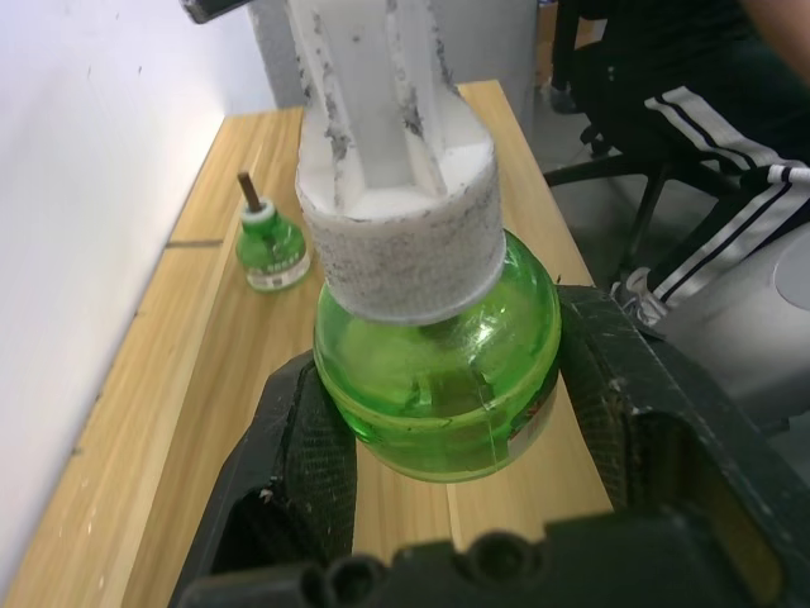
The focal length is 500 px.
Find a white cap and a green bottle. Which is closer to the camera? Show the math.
White cap: pixel (400, 193), depth: about 5.9 cm
Green bottle: pixel (271, 247), depth: about 30.6 cm
Compare the depths: 5.9 < 30.6
Answer: white cap
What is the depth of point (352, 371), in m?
0.079
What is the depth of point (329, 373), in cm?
8.2
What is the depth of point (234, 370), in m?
0.290
